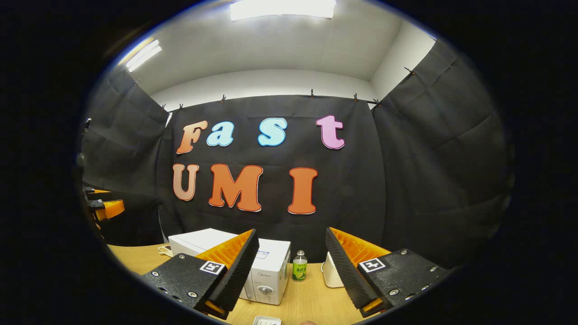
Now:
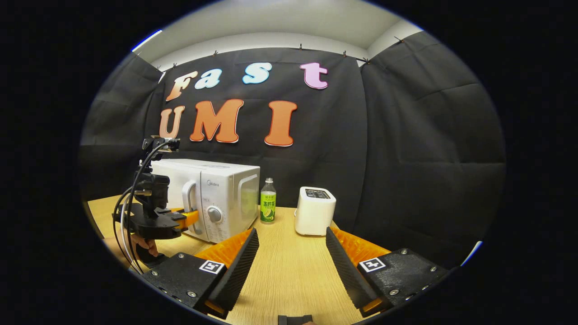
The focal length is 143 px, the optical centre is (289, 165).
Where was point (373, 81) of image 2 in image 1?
[386, 128]
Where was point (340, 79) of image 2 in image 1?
[355, 132]
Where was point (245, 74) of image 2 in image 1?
[260, 133]
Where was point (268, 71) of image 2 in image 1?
[284, 129]
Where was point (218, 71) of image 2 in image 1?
[230, 125]
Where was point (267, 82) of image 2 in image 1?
[284, 144]
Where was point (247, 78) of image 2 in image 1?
[262, 138]
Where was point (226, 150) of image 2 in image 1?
[249, 217]
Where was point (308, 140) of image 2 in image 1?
[329, 205]
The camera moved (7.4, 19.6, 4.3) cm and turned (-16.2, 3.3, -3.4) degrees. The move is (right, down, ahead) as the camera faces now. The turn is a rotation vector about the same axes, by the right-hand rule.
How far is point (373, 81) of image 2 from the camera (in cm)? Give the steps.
In image 1: (386, 128)
Lens distortion: too large to triangulate
Estimated depth ≈ 67.3 cm
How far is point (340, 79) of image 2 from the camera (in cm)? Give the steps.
In image 1: (355, 132)
Lens distortion: too large to triangulate
Estimated depth ≈ 73.5 cm
